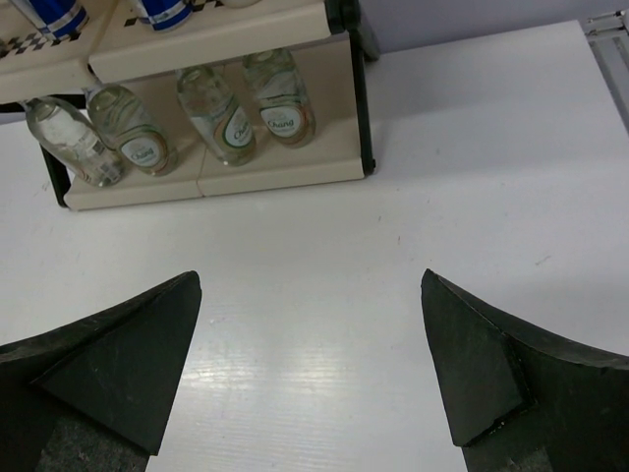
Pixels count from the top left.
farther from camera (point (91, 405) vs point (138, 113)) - point (138, 113)
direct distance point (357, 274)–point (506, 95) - 312 millimeters
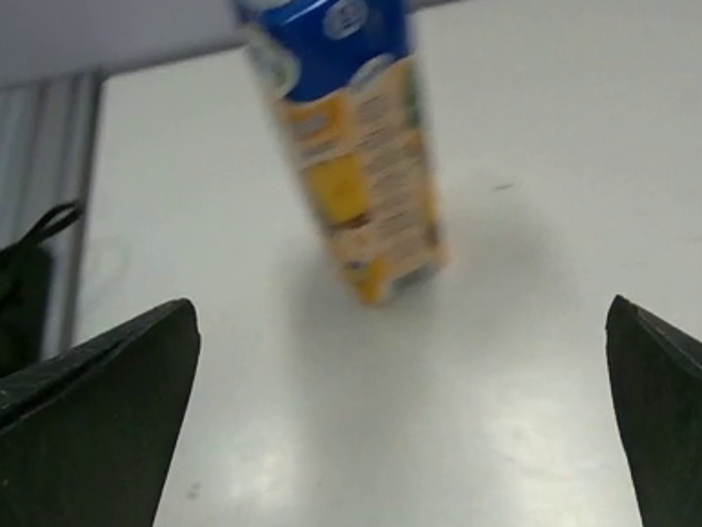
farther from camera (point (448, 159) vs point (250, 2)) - point (448, 159)
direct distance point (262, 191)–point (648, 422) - 454 millimeters
